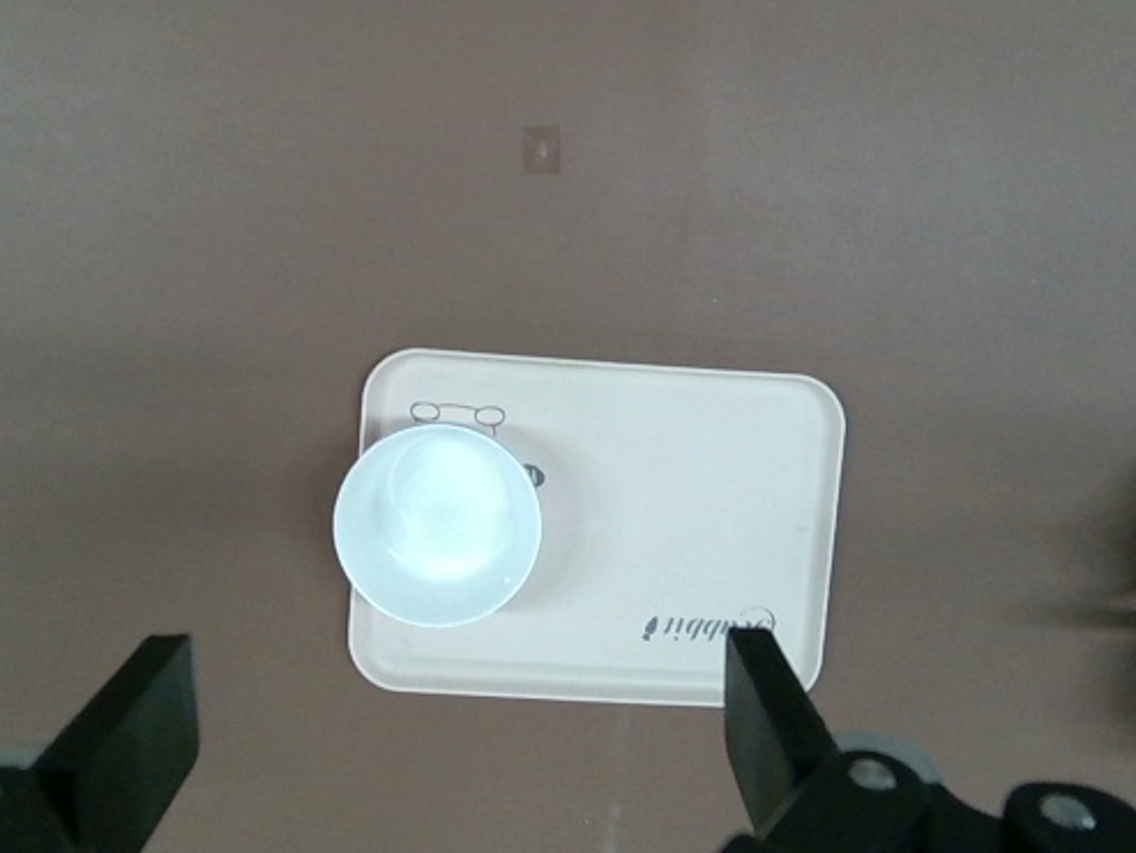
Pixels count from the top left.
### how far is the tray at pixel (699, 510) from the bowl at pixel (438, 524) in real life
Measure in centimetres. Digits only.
16.7

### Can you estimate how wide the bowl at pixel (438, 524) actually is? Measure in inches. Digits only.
4.7

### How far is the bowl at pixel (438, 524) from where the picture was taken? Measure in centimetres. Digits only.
55.3

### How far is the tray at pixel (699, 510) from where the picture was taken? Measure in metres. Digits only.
0.575

